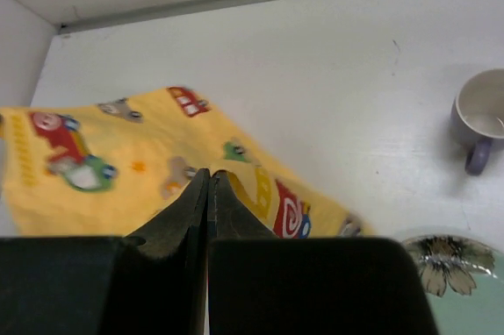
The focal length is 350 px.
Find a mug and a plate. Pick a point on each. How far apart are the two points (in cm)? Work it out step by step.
Mug: pixel (478, 112), depth ≈ 42.1 cm
Plate: pixel (460, 270), depth ≈ 40.5 cm
Difference in the image plane ≈ 19.0 cm
Depth difference = 42.1 − 40.5 = 1.6 cm
Straight-line distance = √(difference in the image plane² + depth difference²) = √(19.0² + 1.6²) = 19.1 cm
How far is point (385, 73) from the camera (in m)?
0.521
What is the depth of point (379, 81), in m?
0.520
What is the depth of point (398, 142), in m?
0.483
